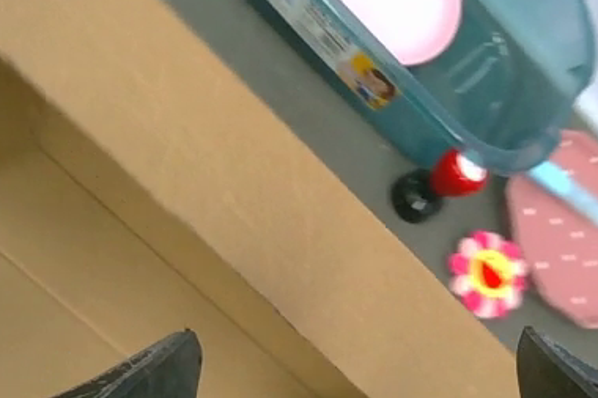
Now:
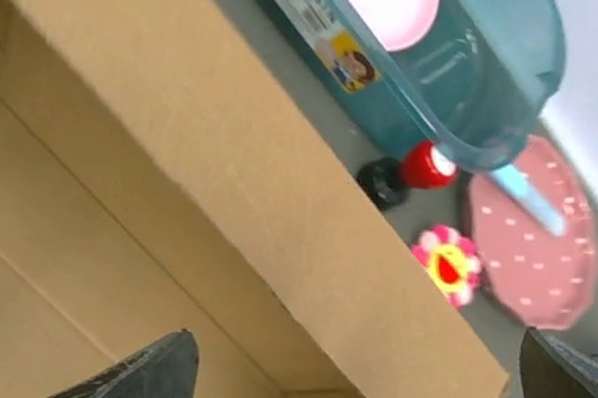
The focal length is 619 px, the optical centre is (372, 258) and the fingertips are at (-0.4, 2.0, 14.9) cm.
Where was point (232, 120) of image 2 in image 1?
[227, 152]
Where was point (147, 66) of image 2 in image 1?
[141, 111]
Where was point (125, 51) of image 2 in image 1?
[119, 99]
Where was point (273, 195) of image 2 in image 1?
[270, 218]
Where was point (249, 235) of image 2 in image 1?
[249, 257]
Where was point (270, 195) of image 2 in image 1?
[267, 218]
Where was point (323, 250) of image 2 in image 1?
[324, 266]
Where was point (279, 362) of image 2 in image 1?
[319, 379]
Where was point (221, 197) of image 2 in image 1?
[219, 224]
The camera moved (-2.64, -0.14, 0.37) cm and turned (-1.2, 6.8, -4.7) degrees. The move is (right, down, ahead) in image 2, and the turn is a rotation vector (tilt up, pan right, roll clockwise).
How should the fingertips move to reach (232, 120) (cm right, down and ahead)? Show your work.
In image 1: (227, 152)
Lens distortion: small
With the camera's turn undone = (227, 152) rotated by (1.2, -6.8, 4.7) degrees = (156, 120)
Shift in x = 156 - 232 = -76 px
Pixels from centre = 156 - 372 = -216 px
Depth = (focal length · move right - pixels from centre · move ahead) / shift = (619 · (-2.64) - (-216) · 0.37) / (-76) = (-1634.16 - (-79.92)) / (-76) = -1554.24 / (-76) = 20.5 cm
Right of the camera = (x - centre x) · depth / focal length = (232 - 372) · 20.5 / 619 = -4.6 cm
Down from the camera = (y - centre y) · depth / focal length = (120 - 258) · 20.5 / 619 = -4.6 cm
Offset = (right, down, depth) - fingertips = (-4.6, -4.6, 20.5) - (-0.4, 2.0, 14.9) = (-4.2, -6.6, 5.6) cm
Between the fingers? no
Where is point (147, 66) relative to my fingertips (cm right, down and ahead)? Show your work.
In image 1: (141, 111)
Lens distortion: small
With the camera's turn undone = (141, 111) rotated by (1.2, -6.8, 4.7) degrees = (66, 66)
Shift in x = 66 - 147 = -81 px
Pixels from centre = 66 - 372 = -306 px
Depth = (focal length · move right - pixels from centre · move ahead) / shift = (619 · (-2.64) - (-306) · 0.37) / (-81) = (-1634.16 - (-113.22)) / (-81) = -1520.94 / (-81) = 18.8 cm
Right of the camera = (x - centre x) · depth / focal length = (147 - 372) · 18.8 / 619 = -6.8 cm
Down from the camera = (y - centre y) · depth / focal length = (66 - 258) · 18.8 / 619 = -5.8 cm
Offset = (right, down, depth) - fingertips = (-6.8, -5.8, 18.8) - (-0.4, 2.0, 14.9) = (-6.4, -7.8, 3.9) cm
Between the fingers? no
